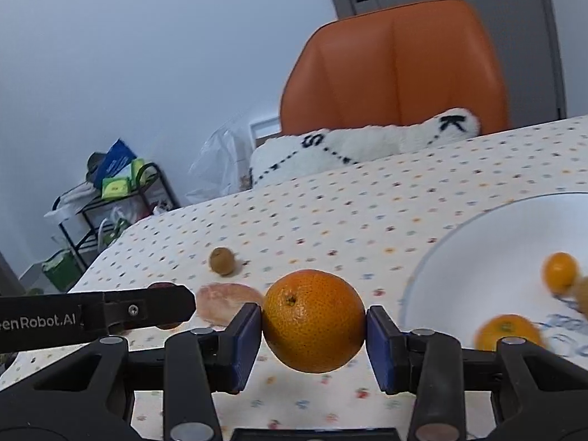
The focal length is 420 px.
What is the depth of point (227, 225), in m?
0.48
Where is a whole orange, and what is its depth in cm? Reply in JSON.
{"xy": [314, 317], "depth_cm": 12.8}
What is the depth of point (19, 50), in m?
1.64
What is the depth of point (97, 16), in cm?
155.6
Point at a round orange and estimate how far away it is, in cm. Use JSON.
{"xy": [510, 324], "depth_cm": 19.1}
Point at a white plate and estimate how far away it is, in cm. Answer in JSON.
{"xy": [482, 272], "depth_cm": 25.9}
